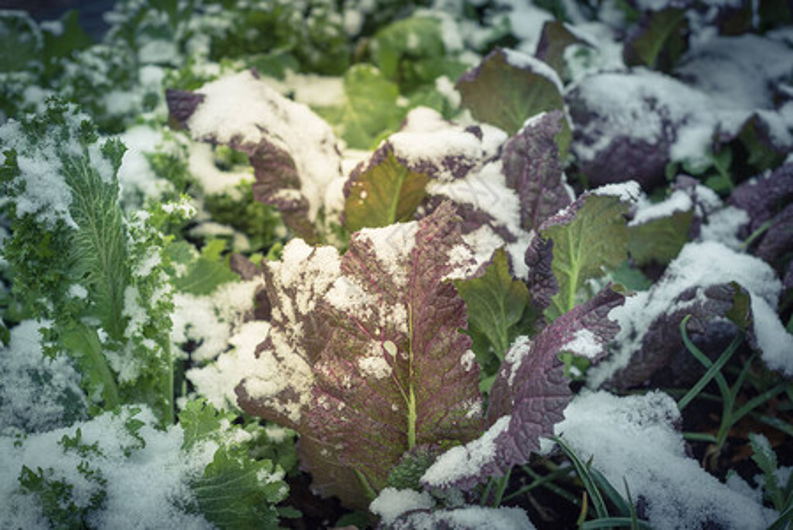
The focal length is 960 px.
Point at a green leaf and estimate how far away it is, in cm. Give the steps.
Position in the image: (585, 246)
Opposite edges: (551, 320), (608, 195)
Size in the image = √((608 - 551)² + (320 - 195)²) = 137 px
Physical size ≈ 11.0 cm
Depth = focal length · physical size / size in the image = 960 · 11.0 / 137 = 77.1 cm
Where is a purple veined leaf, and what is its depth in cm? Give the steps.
Position in the image: (371, 352)
Opposite edges: (329, 493), (414, 221)
Size in the image = √((414 - 329)² + (493 - 221)²) = 285 px
Physical size ≈ 20.1 cm
Depth = focal length · physical size / size in the image = 960 · 20.1 / 285 = 67.7 cm
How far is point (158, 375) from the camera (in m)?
0.73
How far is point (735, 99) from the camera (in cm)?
110.0
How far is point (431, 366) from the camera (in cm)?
67.4
